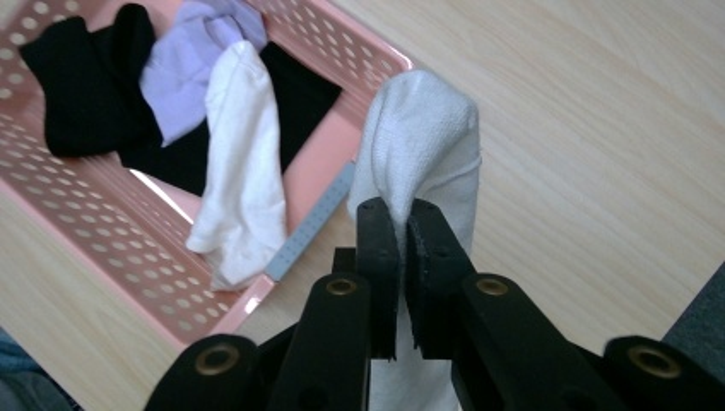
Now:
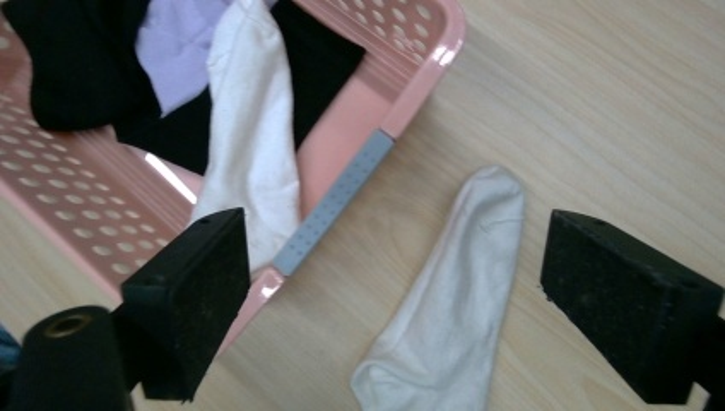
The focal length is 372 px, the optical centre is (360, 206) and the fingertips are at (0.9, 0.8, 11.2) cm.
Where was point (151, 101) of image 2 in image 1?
[153, 131]
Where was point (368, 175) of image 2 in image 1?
[343, 196]
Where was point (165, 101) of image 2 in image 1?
[166, 131]
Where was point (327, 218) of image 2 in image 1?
[310, 232]
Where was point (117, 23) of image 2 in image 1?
[124, 63]
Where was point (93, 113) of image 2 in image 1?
[100, 142]
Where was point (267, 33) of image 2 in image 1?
[257, 75]
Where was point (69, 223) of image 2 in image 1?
[87, 240]
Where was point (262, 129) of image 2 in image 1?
[253, 157]
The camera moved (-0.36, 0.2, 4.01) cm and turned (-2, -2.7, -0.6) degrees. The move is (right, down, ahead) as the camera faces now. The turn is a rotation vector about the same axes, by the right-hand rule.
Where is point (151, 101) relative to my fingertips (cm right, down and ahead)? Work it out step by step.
Same point in image 1: (153, 131)
Lens distortion: small
Without the rotation = (153, 131) rotated by (2, 2.7, 0.6) degrees = (175, 117)
Disparity in x = 175 - 151 = 24 px
Pixels from centre = 175 - 360 = -185 px
Depth = (focal length * move right - pixels from centre * move ahead) / disparity = (372 * (-0.36) - (-185) * 4.01) / 24 = (-133.92 - (-741.85)) / 24 = 607.93 / 24 = 25.3 cm
Right of the camera: about -14.4 cm
Down from the camera: about -7.2 cm
From the fingertips = (right, down, depth) - fingertips = (-14.4, -7.2, 25.3) - (0.9, 0.8, 11.2) = (-15.3, -8.0, 14.1) cm
If I closed now, would that point be between the fingertips? no
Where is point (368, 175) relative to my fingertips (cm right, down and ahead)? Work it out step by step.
Same point in image 1: (343, 196)
Lens distortion: small
Without the rotation = (343, 196) rotated by (2, 2.7, 0.6) degrees = (361, 183)
Disparity in y = 183 - 175 = 8 px, too small to triangulate
Depth by eye: about 16.5 cm
Right of the camera = (x - centre x) * depth / focal length = (368 - 360) * 16.5 / 372 = 0.4 cm
Down from the camera = (y - centre y) * depth / focal length = (175 - 206) * 16.5 / 372 = -1.4 cm
From the fingertips = (right, down, depth) - fingertips = (0.4, -1.4, 16.5) - (0.9, 0.8, 11.2) = (-0.5, -2.2, 5.3) cm
If I closed now, would that point be between the fingertips? no
